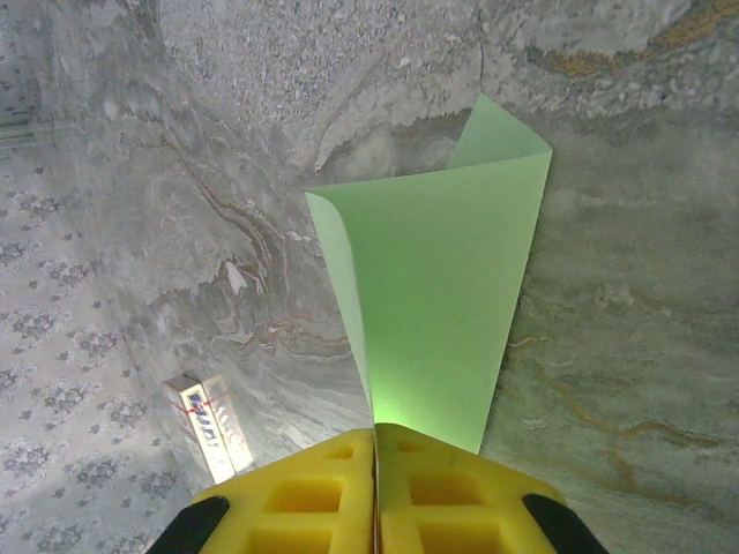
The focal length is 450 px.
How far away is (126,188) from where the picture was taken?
14.06 inches

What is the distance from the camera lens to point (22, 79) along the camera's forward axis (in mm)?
588

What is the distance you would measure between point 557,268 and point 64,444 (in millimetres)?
738

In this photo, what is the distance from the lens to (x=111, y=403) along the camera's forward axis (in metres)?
0.662

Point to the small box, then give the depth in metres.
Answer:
(209,426), 0.378 metres

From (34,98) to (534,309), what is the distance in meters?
0.692

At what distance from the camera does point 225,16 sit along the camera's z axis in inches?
6.36

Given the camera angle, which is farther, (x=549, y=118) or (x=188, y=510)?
(x=549, y=118)

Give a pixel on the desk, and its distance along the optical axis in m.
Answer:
(624, 346), 0.090 m

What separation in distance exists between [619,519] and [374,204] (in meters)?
0.093

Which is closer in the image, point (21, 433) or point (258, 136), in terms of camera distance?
point (258, 136)

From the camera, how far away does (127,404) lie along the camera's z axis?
2.206ft

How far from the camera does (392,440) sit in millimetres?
82

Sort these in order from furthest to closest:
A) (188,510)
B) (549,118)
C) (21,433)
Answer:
(21,433) → (549,118) → (188,510)

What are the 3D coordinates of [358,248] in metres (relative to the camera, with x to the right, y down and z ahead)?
(-0.003, -0.006, 0.100)

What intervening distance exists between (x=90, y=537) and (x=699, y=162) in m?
0.785

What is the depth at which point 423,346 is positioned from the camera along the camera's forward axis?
0.111m

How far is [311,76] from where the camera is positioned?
0.136m

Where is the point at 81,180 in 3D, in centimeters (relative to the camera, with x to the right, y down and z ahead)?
(-32.3, -10.8, 49.8)
